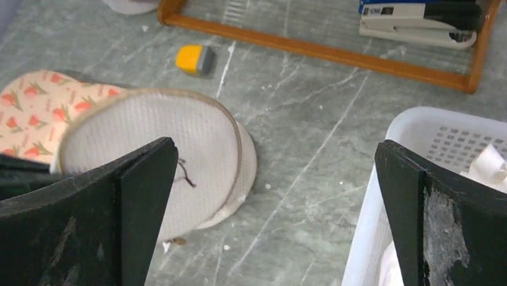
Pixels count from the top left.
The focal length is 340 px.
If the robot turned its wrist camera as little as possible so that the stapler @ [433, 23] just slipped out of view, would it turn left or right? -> left
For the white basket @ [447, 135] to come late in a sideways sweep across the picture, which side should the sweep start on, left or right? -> left
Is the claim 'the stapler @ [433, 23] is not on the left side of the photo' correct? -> yes
